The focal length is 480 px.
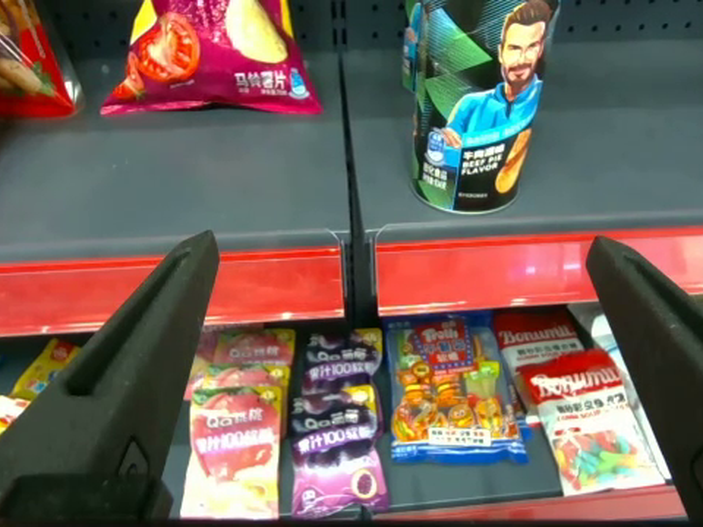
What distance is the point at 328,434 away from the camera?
0.590 m

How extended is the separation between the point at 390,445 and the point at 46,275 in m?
0.436

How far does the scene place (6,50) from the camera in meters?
0.377

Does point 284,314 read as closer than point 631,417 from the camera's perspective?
Yes

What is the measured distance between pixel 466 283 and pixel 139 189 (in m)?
0.207

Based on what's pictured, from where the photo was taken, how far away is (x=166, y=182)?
31.0cm

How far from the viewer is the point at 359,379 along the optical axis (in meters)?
0.645

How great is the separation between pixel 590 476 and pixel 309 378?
370 mm

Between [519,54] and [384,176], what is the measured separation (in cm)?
11.3

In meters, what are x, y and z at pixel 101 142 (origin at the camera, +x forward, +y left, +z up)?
(0.356, 0.180, 0.087)

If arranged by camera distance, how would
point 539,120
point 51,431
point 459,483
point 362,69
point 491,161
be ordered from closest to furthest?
1. point 51,431
2. point 491,161
3. point 539,120
4. point 362,69
5. point 459,483

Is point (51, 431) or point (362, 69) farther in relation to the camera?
point (362, 69)

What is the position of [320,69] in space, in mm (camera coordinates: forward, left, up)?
(445, 28, 178)

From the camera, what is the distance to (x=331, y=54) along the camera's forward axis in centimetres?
46.9

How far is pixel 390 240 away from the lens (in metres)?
0.256

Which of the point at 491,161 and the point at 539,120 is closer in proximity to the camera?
the point at 491,161

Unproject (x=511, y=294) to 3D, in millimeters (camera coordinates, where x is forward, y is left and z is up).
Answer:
(262, -90, -18)

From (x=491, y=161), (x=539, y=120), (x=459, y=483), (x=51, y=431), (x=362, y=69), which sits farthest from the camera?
(x=459, y=483)

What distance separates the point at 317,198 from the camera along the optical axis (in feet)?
0.945

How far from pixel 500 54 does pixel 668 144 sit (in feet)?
0.634

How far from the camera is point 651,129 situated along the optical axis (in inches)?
13.55

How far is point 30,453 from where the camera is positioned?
0.219 ft

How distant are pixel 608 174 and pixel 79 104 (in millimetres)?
403
